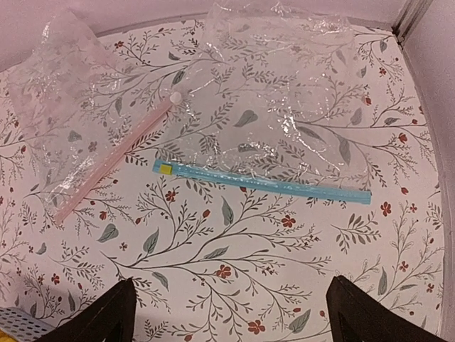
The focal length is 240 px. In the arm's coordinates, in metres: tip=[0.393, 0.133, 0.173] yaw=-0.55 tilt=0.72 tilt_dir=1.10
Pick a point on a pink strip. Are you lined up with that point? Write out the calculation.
Pink strip: at (165, 106)
Spot straight below the gripper: (242, 259)
Gap right in the image ~ -0.095 m
Gap up in the image ~ 0.192 m
Image right, in the arm's axes = (cos(yaw), sin(yaw)) = (cos(-0.55), sin(-0.55)) = (0.853, -0.523)
Image up, in the arm's axes = (-sin(yaw), cos(yaw)) = (0.523, 0.853)
Move = gap right * image right + gap up * image up = -0.095 * (0.853, -0.523) + 0.192 * (0.523, 0.853) = (0.019, 0.213) m
Target = tip + move = (0.393, 0.133) + (0.019, 0.213) = (0.412, 0.346) m
Length of the move = sqrt(0.019**2 + 0.213**2) = 0.214 m
Lined up (within 0.02 m)? 0.214 >= 0.02, so no
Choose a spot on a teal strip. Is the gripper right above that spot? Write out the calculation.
Teal strip: at (285, 188)
Spot straight below the gripper: (242, 259)
Gap right in the image ~ 0.051 m
Gap up in the image ~ 0.077 m
Image right, in the arm's axes = (cos(yaw), sin(yaw)) = (cos(-0.55), sin(-0.55)) = (0.853, -0.523)
Image up, in the arm's axes = (-sin(yaw), cos(yaw)) = (0.523, 0.853)
Move = gap right * image right + gap up * image up = 0.051 * (0.853, -0.523) + 0.077 * (0.523, 0.853) = (0.084, 0.039) m
Target = tip + move = (0.393, 0.133) + (0.084, 0.039) = (0.477, 0.172) m
Length of the move = sqrt(0.084**2 + 0.039**2) = 0.093 m
Lined up (within 0.02 m)? 0.093 >= 0.02, so no
